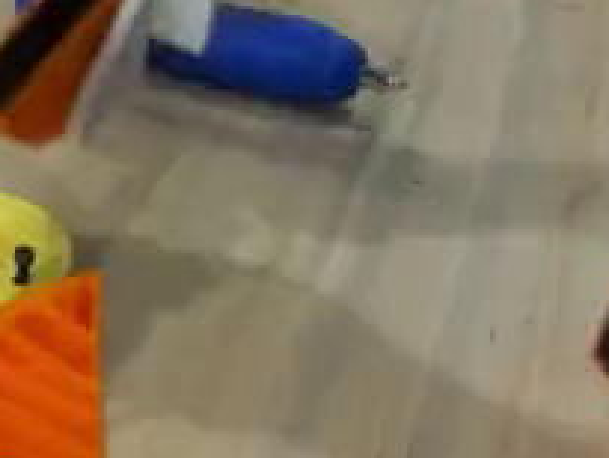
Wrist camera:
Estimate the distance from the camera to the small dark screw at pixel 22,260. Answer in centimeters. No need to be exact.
approx. 42 centimetres
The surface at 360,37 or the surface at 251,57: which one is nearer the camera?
the surface at 251,57
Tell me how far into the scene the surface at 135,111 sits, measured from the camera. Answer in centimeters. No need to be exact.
approx. 59 centimetres
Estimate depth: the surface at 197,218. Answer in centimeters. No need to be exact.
approx. 51 centimetres
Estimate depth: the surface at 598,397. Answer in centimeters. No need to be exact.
approx. 45 centimetres
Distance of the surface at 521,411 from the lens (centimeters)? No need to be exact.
approx. 44 centimetres
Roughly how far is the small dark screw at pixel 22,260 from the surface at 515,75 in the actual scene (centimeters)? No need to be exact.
approx. 37 centimetres
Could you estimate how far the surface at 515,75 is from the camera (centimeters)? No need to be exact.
approx. 69 centimetres
